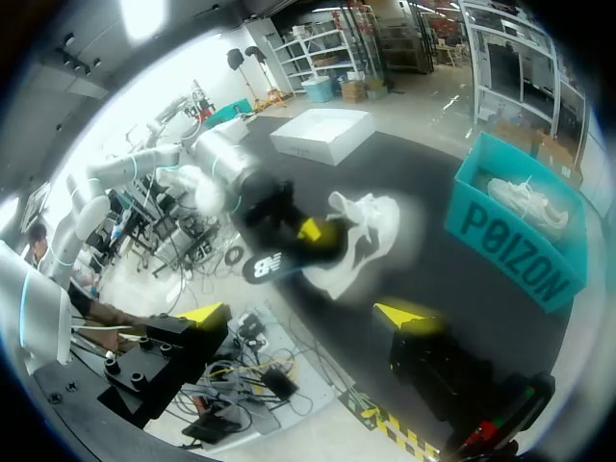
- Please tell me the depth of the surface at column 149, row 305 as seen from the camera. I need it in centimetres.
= 175.3
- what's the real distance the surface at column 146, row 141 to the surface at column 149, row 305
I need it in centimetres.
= 175.6
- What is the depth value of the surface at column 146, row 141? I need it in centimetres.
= 114.6
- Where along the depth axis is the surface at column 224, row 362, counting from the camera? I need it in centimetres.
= 95.2
